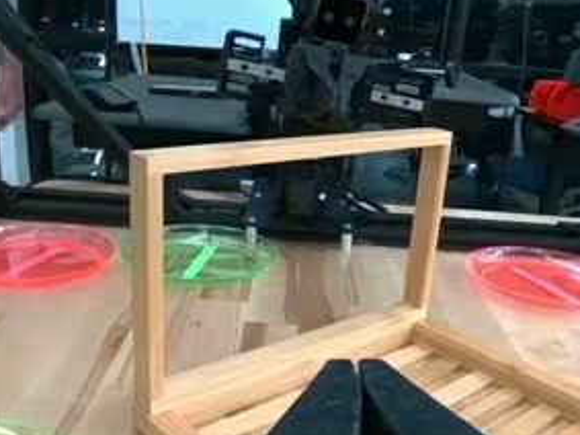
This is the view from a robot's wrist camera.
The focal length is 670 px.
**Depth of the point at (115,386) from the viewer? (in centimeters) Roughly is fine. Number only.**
45

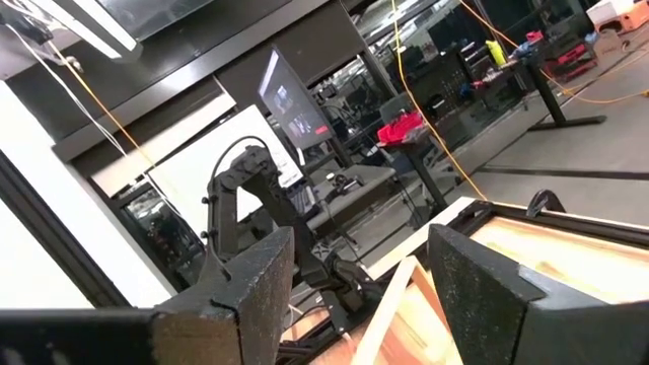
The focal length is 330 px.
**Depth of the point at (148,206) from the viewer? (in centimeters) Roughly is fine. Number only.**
342

